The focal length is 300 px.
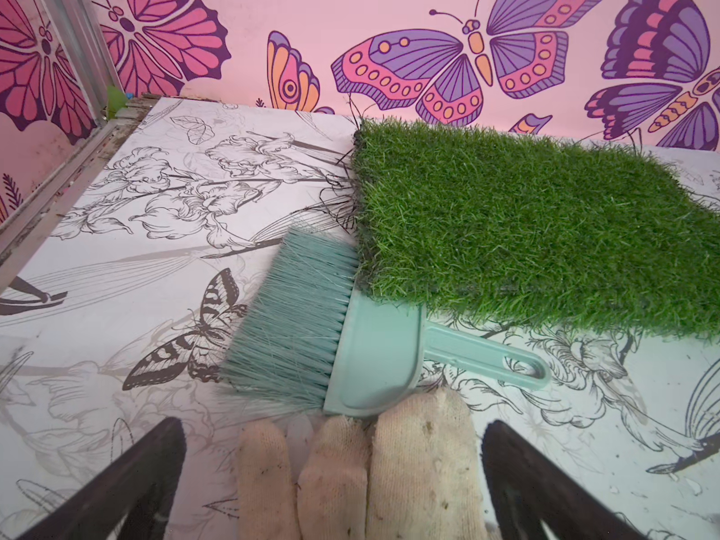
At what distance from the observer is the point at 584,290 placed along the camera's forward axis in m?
0.22

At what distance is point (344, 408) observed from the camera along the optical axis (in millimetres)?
164

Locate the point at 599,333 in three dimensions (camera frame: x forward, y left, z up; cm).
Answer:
(23.5, -17.1, -4.2)

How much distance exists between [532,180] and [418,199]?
0.12 metres

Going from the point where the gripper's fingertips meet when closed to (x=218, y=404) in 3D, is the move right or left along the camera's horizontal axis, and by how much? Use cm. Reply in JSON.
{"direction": "left", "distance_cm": 7.0}

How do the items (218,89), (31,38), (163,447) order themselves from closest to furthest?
(163,447) < (31,38) < (218,89)

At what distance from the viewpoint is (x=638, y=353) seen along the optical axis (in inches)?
9.21

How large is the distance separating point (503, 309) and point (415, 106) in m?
0.32

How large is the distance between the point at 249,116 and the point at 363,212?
241 mm

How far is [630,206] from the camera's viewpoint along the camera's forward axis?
0.919 ft

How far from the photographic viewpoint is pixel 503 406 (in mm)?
192

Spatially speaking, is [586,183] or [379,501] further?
[586,183]

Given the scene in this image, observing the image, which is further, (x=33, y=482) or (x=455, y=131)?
(x=455, y=131)

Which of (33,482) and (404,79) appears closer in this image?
(33,482)

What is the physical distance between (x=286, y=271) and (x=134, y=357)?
0.338 ft

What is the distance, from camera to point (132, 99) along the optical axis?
1.242 ft

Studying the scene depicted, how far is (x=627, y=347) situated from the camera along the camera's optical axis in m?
0.23

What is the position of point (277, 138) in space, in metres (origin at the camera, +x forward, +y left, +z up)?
(0.341, 0.097, 0.143)

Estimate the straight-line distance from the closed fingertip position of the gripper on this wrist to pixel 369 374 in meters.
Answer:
0.09

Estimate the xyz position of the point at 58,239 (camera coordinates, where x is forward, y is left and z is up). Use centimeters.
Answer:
(21.0, 22.9, 2.2)

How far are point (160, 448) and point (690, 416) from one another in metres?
0.29

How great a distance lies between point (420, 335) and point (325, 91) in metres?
0.35

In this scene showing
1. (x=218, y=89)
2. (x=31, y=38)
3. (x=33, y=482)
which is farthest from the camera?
(x=218, y=89)

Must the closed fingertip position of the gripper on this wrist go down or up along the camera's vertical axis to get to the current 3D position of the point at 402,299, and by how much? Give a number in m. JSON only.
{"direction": "up", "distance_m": 0.030}

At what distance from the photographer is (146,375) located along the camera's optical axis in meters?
0.16

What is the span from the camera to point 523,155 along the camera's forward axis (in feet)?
0.98

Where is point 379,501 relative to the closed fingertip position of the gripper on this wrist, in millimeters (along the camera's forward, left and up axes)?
(38, -16, -45)
